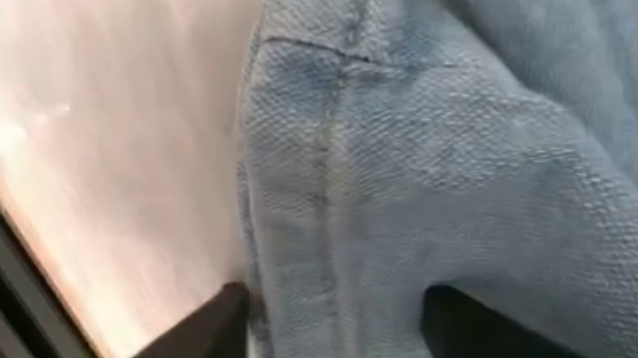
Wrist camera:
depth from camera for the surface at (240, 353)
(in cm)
9.3
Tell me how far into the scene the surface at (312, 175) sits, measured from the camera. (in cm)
9.4
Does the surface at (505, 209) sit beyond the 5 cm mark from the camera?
yes
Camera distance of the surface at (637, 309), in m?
0.089
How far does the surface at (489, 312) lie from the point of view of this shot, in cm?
9.0
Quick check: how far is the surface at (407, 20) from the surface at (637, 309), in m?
0.063
